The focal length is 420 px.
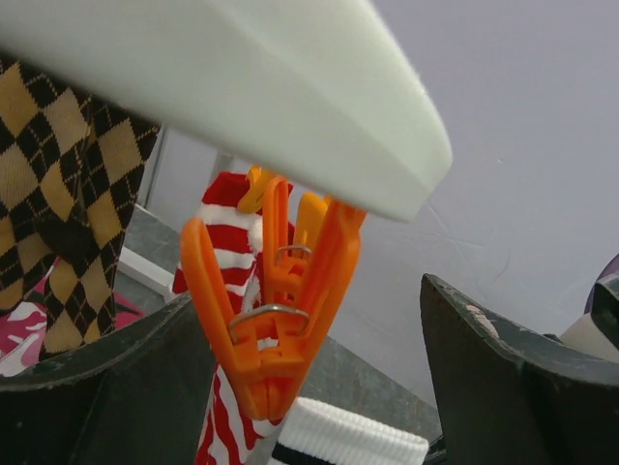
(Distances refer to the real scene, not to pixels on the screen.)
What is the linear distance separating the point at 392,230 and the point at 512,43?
0.293m

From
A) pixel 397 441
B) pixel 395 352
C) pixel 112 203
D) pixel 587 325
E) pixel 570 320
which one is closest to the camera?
pixel 397 441

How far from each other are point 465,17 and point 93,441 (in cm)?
59.6

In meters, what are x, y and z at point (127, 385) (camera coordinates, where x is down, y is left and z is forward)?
(0.028, 0.033, 0.076)

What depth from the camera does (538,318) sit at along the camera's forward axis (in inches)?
22.97

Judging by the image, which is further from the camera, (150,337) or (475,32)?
(475,32)

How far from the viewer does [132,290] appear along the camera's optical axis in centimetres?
60.5

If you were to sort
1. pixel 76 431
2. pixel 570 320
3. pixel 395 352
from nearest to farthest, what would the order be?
pixel 76 431
pixel 570 320
pixel 395 352

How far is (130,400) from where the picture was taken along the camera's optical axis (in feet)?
0.254

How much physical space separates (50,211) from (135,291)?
0.299 metres

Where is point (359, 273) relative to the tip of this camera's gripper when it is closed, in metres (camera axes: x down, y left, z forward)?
(0.048, -0.077, 0.531)

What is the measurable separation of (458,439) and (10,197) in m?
0.352

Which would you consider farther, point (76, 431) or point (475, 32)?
point (475, 32)

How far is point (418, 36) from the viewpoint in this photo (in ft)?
1.803

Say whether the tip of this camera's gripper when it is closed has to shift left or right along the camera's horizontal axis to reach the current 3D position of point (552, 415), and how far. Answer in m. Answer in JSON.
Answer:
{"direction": "right", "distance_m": 0.032}

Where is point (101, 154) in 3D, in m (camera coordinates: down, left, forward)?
(-0.058, 0.154, 0.315)

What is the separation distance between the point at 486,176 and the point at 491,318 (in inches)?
20.10

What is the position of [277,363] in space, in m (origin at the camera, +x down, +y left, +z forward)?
(0.033, 0.008, 0.104)

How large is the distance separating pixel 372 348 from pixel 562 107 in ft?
1.469

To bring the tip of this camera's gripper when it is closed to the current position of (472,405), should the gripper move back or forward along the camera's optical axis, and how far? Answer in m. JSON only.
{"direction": "back", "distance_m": 0.055}

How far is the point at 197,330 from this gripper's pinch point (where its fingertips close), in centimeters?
4.8

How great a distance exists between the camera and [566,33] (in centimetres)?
48.3

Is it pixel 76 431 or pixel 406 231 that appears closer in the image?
pixel 76 431

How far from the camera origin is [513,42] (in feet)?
1.666

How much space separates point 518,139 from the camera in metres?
0.534

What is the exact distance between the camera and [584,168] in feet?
1.679

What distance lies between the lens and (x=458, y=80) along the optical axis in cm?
54.4
